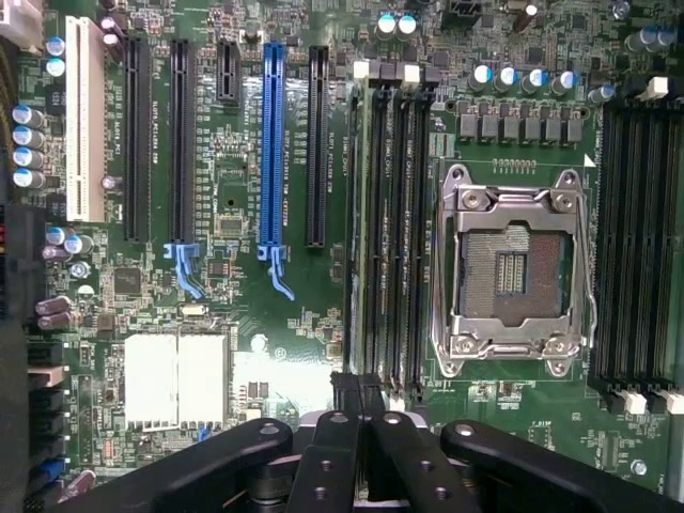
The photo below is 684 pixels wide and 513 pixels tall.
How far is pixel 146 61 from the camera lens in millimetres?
188

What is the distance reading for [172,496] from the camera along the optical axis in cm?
7.6

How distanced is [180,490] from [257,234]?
0.132m

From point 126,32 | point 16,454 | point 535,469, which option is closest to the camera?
point 535,469

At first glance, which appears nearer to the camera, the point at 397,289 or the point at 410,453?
the point at 410,453

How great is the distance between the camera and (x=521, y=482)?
0.289 ft

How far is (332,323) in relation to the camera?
201 mm

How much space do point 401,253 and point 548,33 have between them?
0.420ft

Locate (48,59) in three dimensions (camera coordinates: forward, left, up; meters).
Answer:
(0.187, 0.132, 0.091)

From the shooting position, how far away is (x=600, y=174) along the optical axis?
0.676 ft

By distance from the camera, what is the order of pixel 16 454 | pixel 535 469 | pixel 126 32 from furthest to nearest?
pixel 126 32 → pixel 16 454 → pixel 535 469

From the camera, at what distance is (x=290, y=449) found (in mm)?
100

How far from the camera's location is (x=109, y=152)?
19.1cm

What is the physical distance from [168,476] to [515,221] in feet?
0.575

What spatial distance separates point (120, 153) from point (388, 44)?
13.4 cm

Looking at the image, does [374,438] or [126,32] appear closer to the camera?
[374,438]

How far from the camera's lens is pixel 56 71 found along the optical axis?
7.09 inches

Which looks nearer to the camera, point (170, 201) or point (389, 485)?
point (389, 485)

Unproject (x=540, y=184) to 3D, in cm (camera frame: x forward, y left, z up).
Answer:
(20.4, -9.7, 3.8)

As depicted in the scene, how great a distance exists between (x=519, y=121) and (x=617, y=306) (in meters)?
0.103

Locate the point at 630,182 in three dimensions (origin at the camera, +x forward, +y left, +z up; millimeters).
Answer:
(202, -141, 39)

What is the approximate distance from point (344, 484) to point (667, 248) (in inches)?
8.31

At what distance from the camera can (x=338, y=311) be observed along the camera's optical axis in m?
0.201
